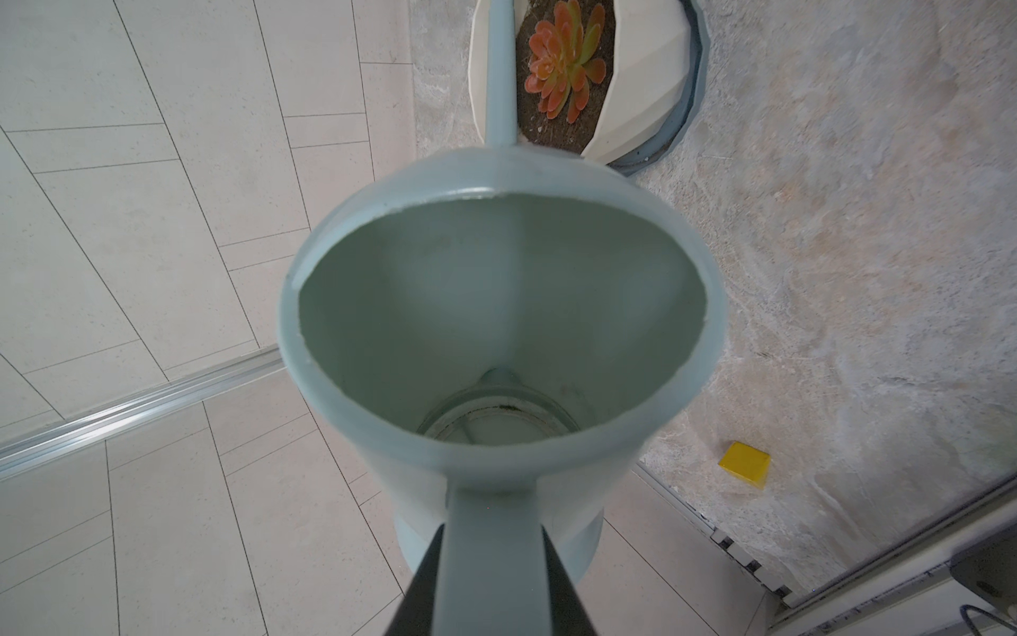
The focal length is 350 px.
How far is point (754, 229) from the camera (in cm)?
27.7
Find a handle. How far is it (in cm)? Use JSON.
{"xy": [492, 597], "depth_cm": 4.8}
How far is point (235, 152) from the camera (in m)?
0.486
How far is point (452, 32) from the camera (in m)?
0.442
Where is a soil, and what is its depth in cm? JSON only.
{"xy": [556, 133], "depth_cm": 28.4}
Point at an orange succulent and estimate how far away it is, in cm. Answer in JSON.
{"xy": [563, 45], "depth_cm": 23.9}
